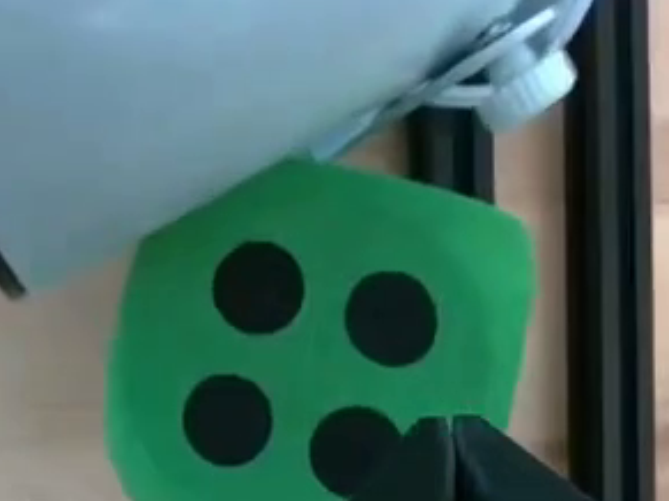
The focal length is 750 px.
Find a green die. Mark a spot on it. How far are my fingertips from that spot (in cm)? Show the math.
Where the fingertips would meet: pixel (466, 460), depth ≈ 10.9 cm
Green die: pixel (329, 297), depth ≈ 14.0 cm
Ahead = object depth - fingertip depth = 14.0 - 10.9 = 3.1 cm
Right of the fingertips ≈ -2.2 cm
Down from the fingertips ≈ -2.5 cm
Distance = sqrt(ahead^2 + right^2 + down^2) = sqrt(3.1^2 + (-2.2)^2 + (-2.5)^2) = 4.5 cm
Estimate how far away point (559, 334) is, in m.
0.24
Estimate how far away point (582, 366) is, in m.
0.24
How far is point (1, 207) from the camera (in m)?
0.09
